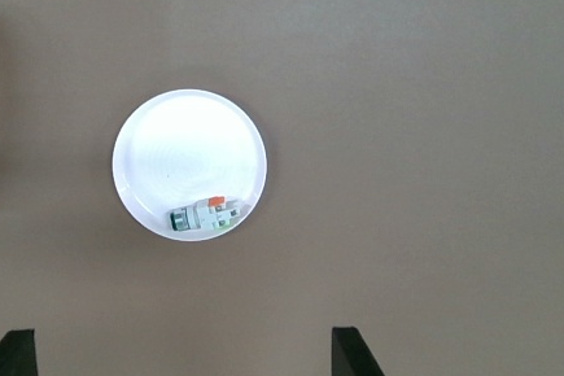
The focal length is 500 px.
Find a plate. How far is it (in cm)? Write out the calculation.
Position in the image: (189, 148)
Endpoints: (113, 165), (266, 165)
Apparent size = 266 - 113 = 153 px
True size ≈ 18.5 cm
Depth = focal length × true size / apparent size = 500 × 18.5 / 153 = 60.5 cm
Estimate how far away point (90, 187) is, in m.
0.627
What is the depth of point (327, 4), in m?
0.588
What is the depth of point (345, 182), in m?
0.620
